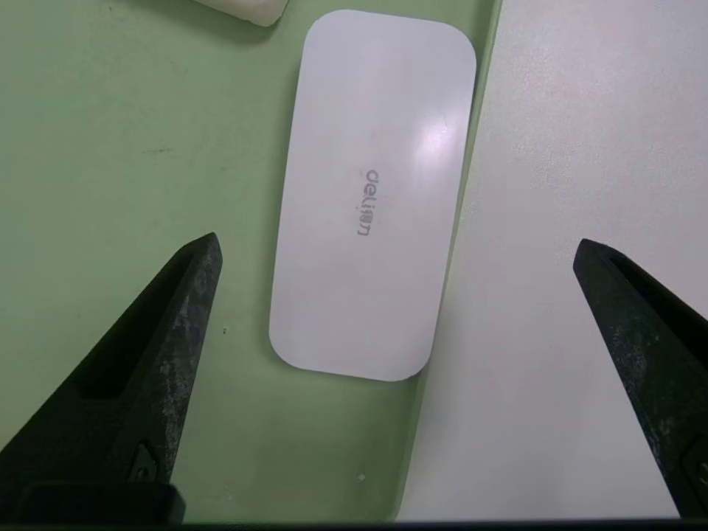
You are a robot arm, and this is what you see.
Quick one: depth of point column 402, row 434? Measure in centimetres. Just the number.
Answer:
20.4
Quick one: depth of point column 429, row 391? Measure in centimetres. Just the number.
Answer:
20.4
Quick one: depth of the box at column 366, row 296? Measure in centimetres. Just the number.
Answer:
16.9
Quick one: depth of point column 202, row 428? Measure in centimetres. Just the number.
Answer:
20.8
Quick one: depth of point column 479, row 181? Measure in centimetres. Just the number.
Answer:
19.4
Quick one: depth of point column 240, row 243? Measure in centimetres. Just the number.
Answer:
19.8
